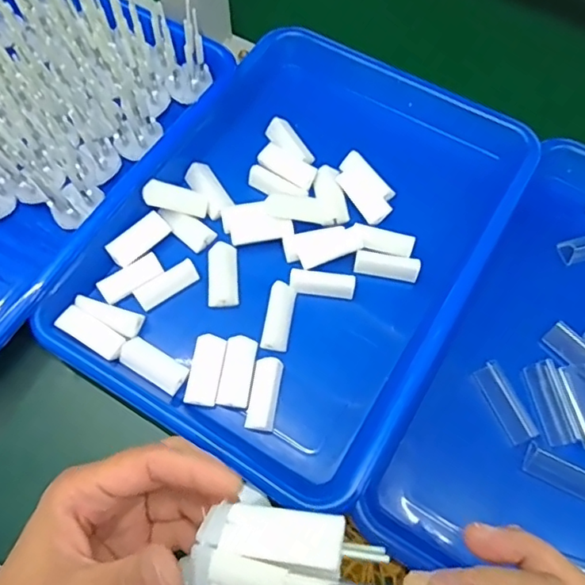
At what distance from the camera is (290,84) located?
0.480 m

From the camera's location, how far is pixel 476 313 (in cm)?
39.8

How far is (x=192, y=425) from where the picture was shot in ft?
1.211

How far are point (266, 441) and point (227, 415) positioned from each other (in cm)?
3.1

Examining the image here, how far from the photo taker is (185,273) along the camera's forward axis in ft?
1.310

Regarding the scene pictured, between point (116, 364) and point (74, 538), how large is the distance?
0.151 m

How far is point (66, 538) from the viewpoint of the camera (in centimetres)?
23.3

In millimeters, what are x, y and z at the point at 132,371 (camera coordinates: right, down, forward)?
(-107, 53, 373)

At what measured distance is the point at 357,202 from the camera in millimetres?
421

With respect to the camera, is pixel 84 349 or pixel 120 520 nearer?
pixel 120 520

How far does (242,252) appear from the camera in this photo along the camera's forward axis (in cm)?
40.8

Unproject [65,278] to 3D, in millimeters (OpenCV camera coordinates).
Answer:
(-155, -9, 382)

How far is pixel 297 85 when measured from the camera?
0.481 metres

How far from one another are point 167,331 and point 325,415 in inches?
4.90

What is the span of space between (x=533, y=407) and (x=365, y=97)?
0.281 metres

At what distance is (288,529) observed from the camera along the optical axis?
0.710 feet

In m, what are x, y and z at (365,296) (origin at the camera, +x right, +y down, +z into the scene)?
(0.054, 0.003, 0.414)

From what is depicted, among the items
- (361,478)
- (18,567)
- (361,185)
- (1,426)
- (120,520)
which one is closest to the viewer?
(18,567)

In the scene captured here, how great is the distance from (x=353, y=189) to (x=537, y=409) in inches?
7.92

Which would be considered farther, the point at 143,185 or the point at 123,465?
the point at 143,185

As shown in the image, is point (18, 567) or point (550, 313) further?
point (550, 313)

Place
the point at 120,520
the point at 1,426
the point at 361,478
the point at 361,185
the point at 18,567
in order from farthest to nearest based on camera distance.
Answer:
the point at 361,185 > the point at 1,426 > the point at 361,478 > the point at 120,520 > the point at 18,567

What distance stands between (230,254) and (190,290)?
0.128ft
